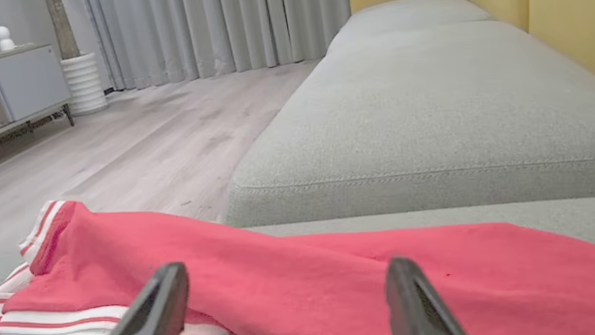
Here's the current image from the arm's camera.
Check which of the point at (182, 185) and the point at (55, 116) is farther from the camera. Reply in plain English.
Probably the point at (55, 116).
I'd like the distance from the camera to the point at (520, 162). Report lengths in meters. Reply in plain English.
0.555 m.
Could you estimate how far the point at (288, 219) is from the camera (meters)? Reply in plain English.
Approximately 0.606 m.
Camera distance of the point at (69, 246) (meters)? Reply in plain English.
About 0.336 m from the camera.
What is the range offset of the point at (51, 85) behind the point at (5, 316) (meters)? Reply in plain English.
The point at (51, 85) is 2.554 m farther back.
